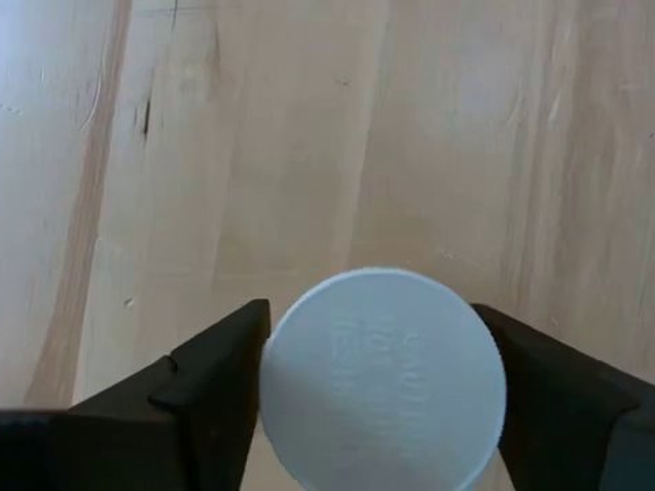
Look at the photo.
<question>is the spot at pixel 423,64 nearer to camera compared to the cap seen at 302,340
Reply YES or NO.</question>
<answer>NO.</answer>
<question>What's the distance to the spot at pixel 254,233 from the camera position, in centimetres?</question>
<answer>About 14.8 centimetres.</answer>
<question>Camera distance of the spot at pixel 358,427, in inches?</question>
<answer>About 3.0 inches.</answer>
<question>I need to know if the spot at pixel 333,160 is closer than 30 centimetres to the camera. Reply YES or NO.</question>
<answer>YES.</answer>
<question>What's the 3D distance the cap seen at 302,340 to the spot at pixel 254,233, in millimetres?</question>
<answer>About 75 millimetres.</answer>
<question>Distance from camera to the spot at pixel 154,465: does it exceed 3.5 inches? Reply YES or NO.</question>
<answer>NO.</answer>
